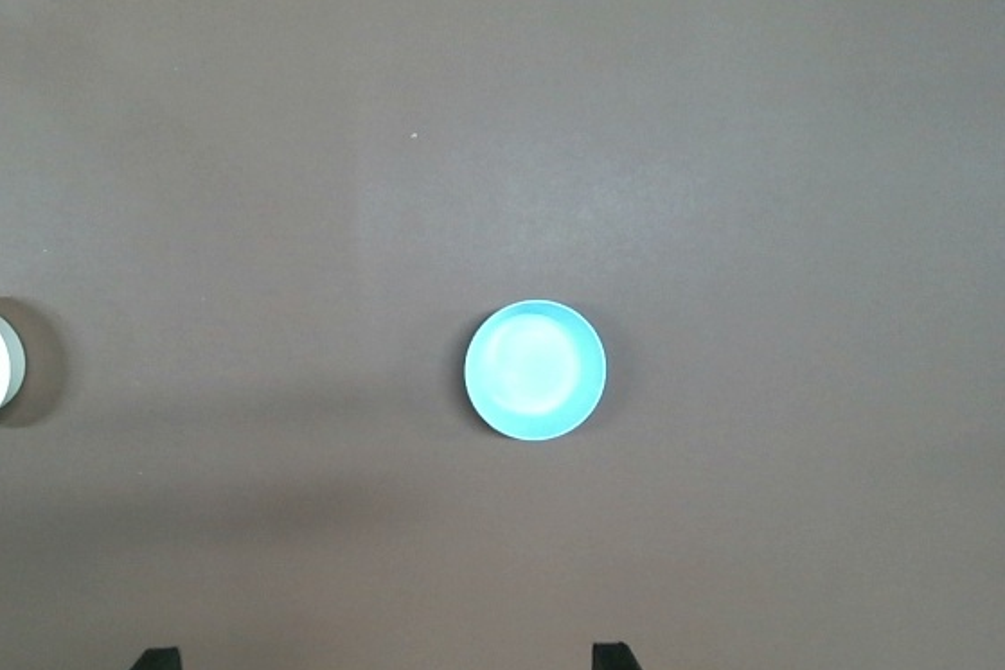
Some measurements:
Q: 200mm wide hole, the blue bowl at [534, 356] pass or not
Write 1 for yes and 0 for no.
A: 1
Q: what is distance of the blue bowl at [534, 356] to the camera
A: 62.8cm
